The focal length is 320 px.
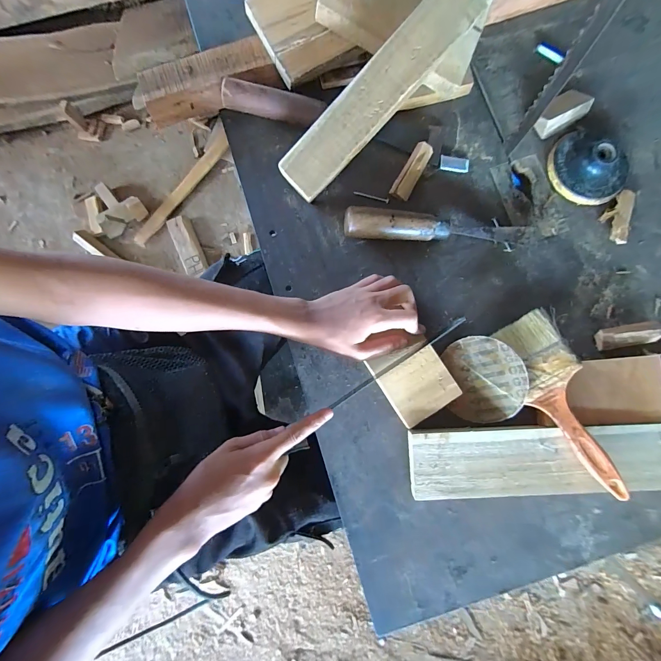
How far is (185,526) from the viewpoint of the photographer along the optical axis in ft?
0.838

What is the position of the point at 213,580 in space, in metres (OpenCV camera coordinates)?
(-0.373, 0.796, 1.029)

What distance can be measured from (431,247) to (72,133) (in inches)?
59.33

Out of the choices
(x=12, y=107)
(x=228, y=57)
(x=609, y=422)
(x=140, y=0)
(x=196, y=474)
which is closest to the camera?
(x=196, y=474)

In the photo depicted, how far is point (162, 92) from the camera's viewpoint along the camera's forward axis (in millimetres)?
384

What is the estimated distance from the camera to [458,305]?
1.225ft

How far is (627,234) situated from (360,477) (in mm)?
414

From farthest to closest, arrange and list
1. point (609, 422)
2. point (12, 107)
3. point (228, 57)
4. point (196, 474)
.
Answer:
point (12, 107)
point (228, 57)
point (609, 422)
point (196, 474)

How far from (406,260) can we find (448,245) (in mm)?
52

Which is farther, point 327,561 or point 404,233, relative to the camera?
point 327,561

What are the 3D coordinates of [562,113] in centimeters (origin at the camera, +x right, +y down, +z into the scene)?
(27.4, -25.6, 38.1)

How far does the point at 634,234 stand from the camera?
384 mm

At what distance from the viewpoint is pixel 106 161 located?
1.205 m

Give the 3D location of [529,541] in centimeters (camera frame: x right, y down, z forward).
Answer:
(21.1, 22.4, 34.3)

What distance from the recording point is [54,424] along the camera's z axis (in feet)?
0.803

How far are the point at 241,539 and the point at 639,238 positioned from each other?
0.571 meters

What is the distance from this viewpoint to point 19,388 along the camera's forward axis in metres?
0.226

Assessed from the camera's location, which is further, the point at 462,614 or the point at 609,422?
the point at 462,614

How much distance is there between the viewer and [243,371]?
1.315ft

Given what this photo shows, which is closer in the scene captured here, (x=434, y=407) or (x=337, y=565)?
(x=434, y=407)

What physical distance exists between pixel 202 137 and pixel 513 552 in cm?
148.3

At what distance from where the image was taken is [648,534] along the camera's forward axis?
344 mm

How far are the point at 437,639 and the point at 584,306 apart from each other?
1.222 meters
